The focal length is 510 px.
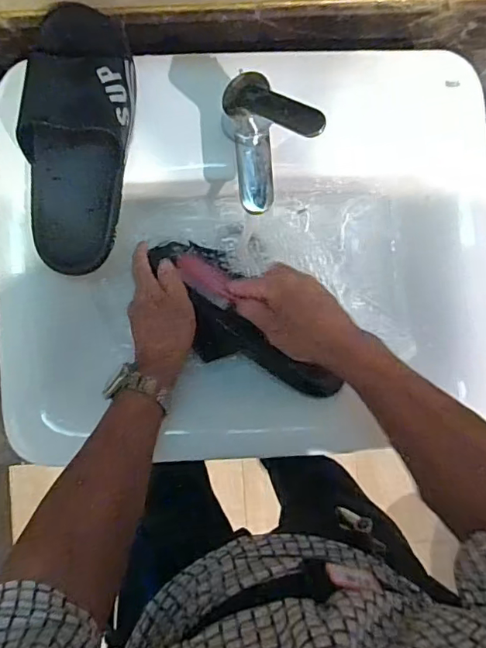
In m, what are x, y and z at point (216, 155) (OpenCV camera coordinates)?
(-0.030, -0.188, 0.547)

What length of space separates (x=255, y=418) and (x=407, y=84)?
0.418 m

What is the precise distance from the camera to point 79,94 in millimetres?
472

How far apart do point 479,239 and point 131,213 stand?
0.411 m

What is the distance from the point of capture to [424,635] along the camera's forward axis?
310mm

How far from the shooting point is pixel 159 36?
56.0 cm

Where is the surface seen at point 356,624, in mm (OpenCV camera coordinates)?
(64, 171, 318)

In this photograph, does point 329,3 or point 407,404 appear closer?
point 407,404

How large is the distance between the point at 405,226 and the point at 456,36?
25.6 cm

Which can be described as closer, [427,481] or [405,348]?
[427,481]

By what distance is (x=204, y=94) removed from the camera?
532mm

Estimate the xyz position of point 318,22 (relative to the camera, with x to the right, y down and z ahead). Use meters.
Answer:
(0.086, -0.350, 0.566)

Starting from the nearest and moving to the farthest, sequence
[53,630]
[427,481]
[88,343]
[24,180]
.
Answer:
1. [53,630]
2. [427,481]
3. [24,180]
4. [88,343]

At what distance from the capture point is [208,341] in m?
0.606

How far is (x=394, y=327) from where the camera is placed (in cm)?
63.8

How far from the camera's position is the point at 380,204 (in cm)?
62.1

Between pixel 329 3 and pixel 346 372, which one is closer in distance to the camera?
pixel 346 372

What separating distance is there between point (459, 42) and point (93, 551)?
2.346 ft

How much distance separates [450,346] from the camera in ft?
2.032

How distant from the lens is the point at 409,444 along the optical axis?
46.3 centimetres

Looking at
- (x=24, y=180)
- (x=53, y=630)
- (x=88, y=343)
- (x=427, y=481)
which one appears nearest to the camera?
(x=53, y=630)

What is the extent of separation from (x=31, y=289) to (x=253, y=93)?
0.315 m

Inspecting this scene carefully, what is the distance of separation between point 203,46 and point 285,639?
0.567m
